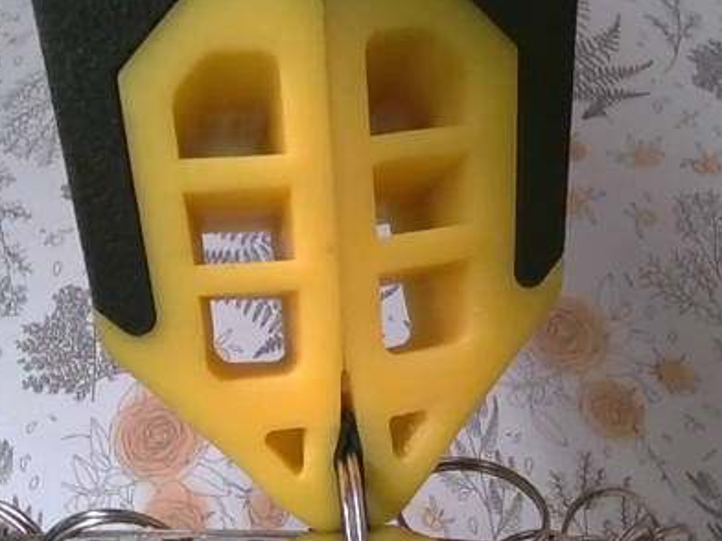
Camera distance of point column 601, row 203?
0.390 meters
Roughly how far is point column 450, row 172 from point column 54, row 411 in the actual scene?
0.285 meters
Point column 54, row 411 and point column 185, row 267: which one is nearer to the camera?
point column 185, row 267
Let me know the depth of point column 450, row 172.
0.079 meters
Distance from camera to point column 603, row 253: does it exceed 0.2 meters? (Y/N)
Y
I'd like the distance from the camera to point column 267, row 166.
0.071 meters
